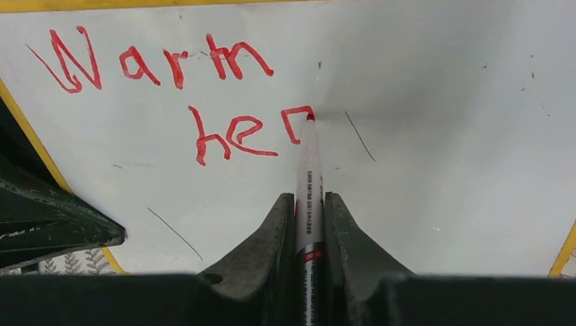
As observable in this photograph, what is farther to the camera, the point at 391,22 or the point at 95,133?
the point at 95,133

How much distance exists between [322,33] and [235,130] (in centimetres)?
6.8

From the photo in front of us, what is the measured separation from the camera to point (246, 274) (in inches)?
3.07

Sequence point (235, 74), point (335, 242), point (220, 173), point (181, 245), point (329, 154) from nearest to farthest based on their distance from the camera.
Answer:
point (335, 242) < point (235, 74) < point (329, 154) < point (220, 173) < point (181, 245)

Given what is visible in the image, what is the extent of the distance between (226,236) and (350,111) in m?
0.123

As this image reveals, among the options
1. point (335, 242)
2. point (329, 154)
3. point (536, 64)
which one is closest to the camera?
point (335, 242)

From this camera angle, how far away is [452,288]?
0.109ft

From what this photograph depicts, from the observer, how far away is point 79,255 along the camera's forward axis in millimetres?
350

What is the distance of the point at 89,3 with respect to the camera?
171 mm

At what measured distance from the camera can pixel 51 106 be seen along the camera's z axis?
0.212 meters

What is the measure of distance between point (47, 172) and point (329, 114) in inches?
7.12

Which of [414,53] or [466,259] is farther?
[466,259]

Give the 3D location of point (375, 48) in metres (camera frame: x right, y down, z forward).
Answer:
(0.036, -0.046, 0.163)

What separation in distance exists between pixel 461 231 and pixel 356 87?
108mm

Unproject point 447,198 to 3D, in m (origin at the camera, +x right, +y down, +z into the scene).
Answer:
(0.083, 0.019, 0.209)

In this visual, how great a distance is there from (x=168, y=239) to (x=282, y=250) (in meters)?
0.197

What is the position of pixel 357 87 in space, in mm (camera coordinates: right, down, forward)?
(31, -33, 176)

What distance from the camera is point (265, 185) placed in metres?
0.226

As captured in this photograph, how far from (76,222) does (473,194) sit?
230mm

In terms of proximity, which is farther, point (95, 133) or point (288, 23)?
point (95, 133)

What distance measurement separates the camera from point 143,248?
28.7 cm

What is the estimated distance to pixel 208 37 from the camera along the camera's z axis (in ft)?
0.565

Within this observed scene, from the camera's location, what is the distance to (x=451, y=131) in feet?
0.598
